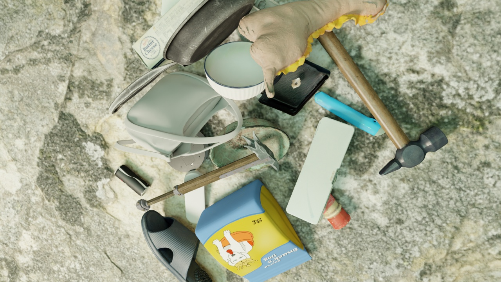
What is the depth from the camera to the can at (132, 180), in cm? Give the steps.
Opposite edges: (117, 168), (145, 191)
Real span parallel to the image plane: about 8.3 cm
Span in pixels = sqrt((145 - 117)^2 + (191 - 168)^2) = 36 px
Focal length: about 360 px
Depth = focal length * real span / span in pixels = 360 * 8.3 / 36 = 83.0 cm
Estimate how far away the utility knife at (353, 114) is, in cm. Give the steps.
Opposite edges: (314, 96), (384, 133)
Real span parallel to the image plane: about 15.2 cm
Span in pixels = sqrt((384 - 314)^2 + (133 - 96)^2) = 79 px
Depth = focal length * real span / span in pixels = 360 * 15.2 / 79 = 69.3 cm
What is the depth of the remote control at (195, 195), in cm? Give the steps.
Opposite edges: (194, 169), (195, 223)
Real span parallel to the image plane: about 11.7 cm
Span in pixels = sqrt((195 - 194)^2 + (223 - 169)^2) = 54 px
Depth = focal length * real span / span in pixels = 360 * 11.7 / 54 = 78.0 cm
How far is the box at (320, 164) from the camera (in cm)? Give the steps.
Opposite edges: (339, 121), (301, 219)
Real span parallel to the image plane: about 20.1 cm
Span in pixels = sqrt((339 - 301)^2 + (219 - 121)^2) = 105 px
Depth = focal length * real span / span in pixels = 360 * 20.1 / 105 = 68.9 cm
